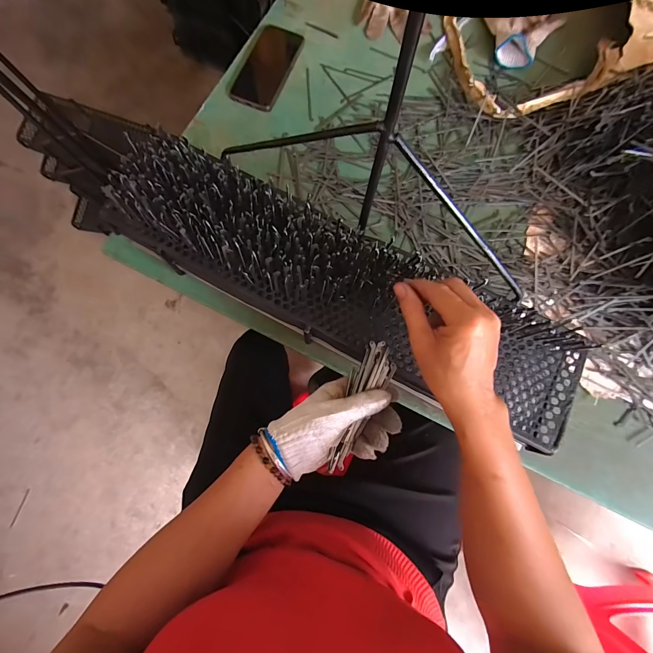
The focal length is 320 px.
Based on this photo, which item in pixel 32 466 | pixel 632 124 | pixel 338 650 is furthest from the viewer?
pixel 32 466

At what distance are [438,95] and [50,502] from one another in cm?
148.7

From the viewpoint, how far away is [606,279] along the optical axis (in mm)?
484

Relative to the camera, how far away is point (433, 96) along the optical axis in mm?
559

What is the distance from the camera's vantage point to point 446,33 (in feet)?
1.92

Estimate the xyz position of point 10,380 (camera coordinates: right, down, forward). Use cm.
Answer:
(-102.4, 17.4, 104.4)

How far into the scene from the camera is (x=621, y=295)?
46.8 cm

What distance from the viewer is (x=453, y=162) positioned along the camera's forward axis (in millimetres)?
528

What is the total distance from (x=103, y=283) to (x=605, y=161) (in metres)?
1.33

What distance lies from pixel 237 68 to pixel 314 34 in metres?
0.16

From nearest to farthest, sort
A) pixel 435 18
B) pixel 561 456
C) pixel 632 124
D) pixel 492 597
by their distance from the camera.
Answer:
pixel 492 597 < pixel 561 456 < pixel 632 124 < pixel 435 18

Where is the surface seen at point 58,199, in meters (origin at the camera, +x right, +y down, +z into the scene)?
(-0.989, -0.470, 1.186)

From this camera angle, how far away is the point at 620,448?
1.440ft

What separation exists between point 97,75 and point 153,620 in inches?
73.26

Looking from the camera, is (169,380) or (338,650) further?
(169,380)

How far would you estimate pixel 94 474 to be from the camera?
3.300 ft

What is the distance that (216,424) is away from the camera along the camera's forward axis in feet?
1.85

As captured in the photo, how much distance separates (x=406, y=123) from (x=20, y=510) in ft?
4.83

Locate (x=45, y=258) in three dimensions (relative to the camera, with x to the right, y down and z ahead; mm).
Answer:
(-993, -240, 1135)

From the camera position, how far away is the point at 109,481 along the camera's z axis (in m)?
1.00

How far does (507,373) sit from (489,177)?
0.33 meters

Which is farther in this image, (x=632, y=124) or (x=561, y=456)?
(x=632, y=124)
